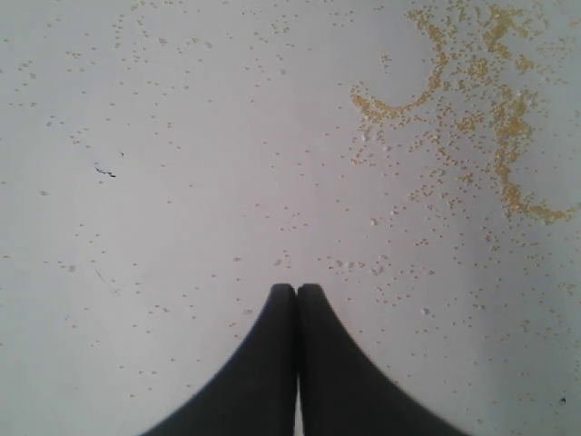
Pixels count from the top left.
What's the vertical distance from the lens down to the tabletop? 31.4cm
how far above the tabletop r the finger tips 19.5cm
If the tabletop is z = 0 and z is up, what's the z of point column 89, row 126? 0.0cm
